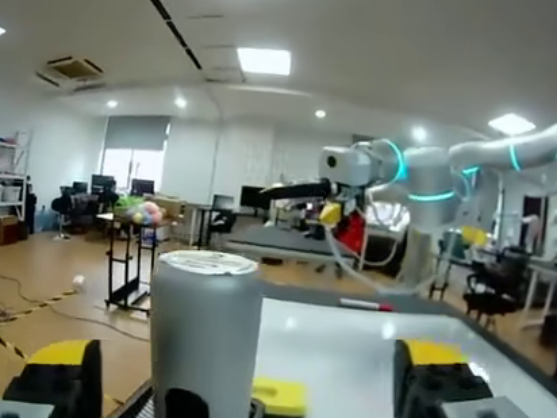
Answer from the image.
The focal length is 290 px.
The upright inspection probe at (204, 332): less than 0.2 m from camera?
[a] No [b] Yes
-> b
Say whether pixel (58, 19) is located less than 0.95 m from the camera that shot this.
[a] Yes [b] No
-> b
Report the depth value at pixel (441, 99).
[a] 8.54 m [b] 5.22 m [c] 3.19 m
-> c
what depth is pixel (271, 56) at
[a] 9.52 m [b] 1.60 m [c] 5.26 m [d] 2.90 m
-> d
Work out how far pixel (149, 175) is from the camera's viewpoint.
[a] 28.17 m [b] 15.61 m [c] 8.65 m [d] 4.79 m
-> d
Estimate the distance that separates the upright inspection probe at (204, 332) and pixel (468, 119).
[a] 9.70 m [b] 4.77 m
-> b
